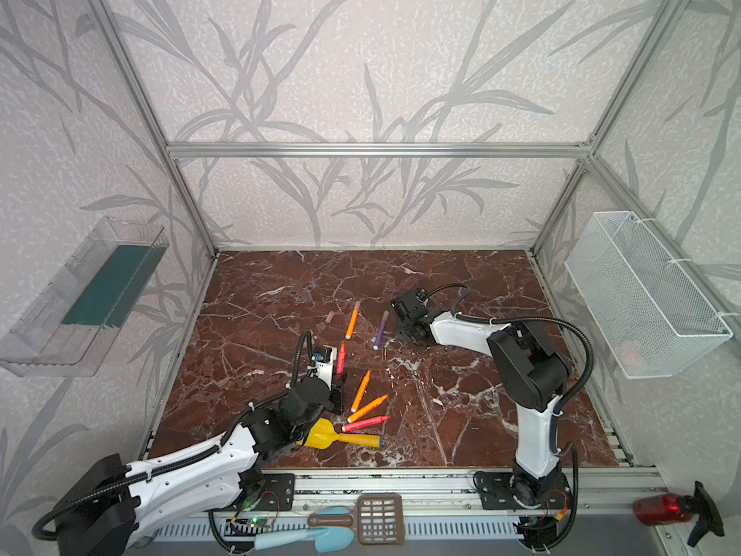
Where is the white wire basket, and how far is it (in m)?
(644, 329), 0.785 m
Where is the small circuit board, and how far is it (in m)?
(257, 521), 0.718 m
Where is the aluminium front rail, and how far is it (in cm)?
(628, 506), 74.0 cm
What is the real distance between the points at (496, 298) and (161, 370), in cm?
103.5
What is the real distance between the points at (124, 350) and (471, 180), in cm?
107.4
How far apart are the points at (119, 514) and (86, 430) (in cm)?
41.6
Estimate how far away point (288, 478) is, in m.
0.763
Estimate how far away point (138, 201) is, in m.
0.881
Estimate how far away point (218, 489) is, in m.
0.596
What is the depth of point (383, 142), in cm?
97.2
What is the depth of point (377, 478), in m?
0.782
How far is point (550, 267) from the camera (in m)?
1.216
